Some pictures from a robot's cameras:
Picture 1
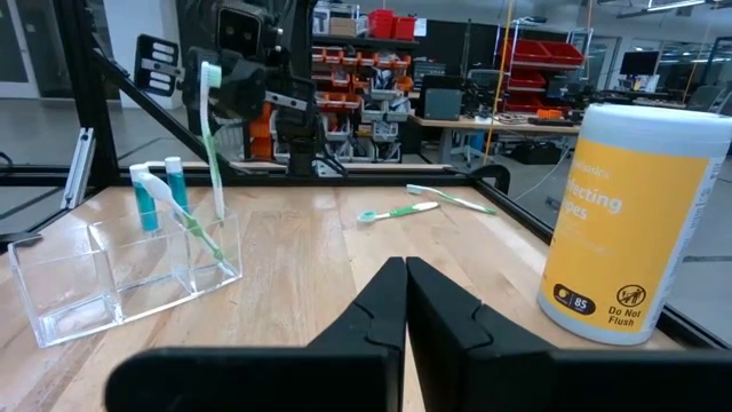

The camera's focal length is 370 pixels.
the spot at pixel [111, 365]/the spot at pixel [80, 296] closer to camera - The spot at pixel [111, 365].
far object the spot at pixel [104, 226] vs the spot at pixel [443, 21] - The spot at pixel [443, 21].
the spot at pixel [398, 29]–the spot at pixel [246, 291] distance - 87.7 inches.
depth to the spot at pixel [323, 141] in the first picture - 30.1 inches.
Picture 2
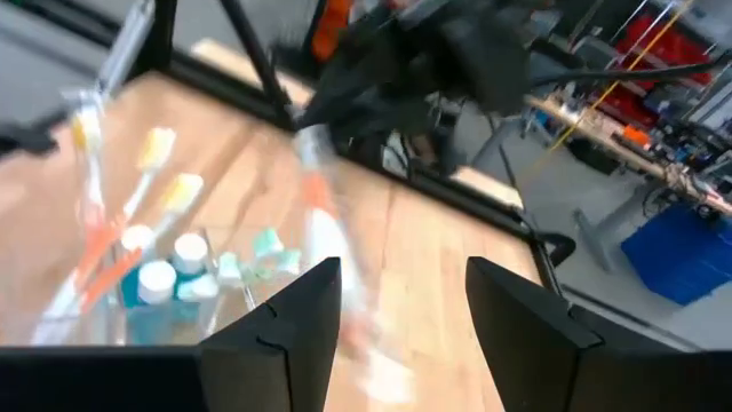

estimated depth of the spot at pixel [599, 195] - 147.9 inches.
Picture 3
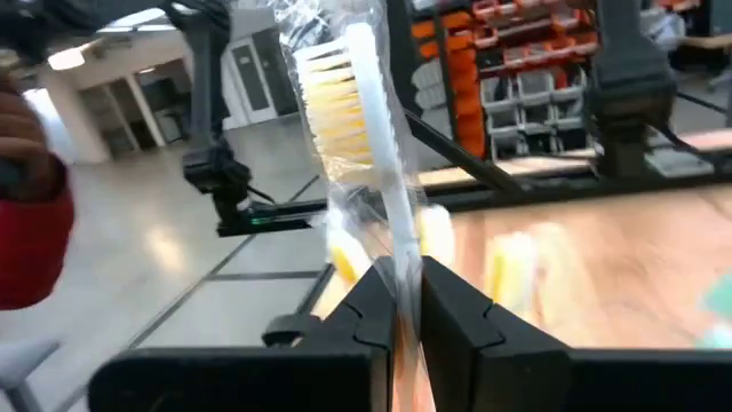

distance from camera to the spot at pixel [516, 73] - 77.4 inches.
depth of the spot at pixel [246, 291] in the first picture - 15.7 inches.
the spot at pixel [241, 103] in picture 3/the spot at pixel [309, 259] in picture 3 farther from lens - The spot at pixel [241, 103] in picture 3.
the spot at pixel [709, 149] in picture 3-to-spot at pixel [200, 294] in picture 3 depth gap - 65.8 inches.
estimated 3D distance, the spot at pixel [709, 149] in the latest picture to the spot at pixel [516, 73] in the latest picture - 65.6 inches.
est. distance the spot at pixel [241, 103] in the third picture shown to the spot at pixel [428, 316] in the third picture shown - 208.0 inches.
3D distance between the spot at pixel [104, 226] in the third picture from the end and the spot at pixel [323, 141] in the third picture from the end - 16.1 inches.
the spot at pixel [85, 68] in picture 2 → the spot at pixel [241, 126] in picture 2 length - 69.2 inches.
